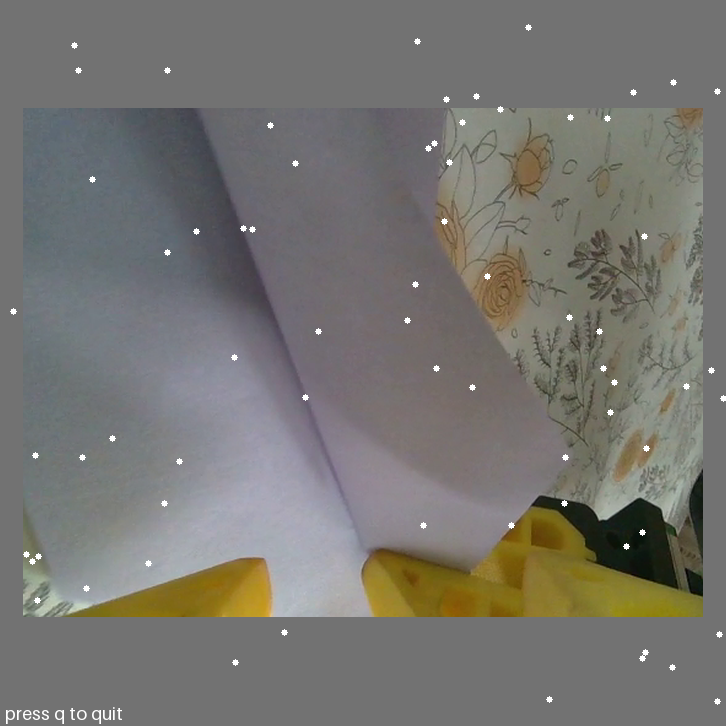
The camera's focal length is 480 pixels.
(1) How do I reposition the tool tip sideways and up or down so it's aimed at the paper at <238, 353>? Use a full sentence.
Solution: Lining the jaws up with the paper at <238, 353> requires a translation of 1.3 in left and 1.5 in up.
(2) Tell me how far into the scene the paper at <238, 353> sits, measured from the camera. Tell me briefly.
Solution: The depth at the paper at <238, 353> is 4.0 in.
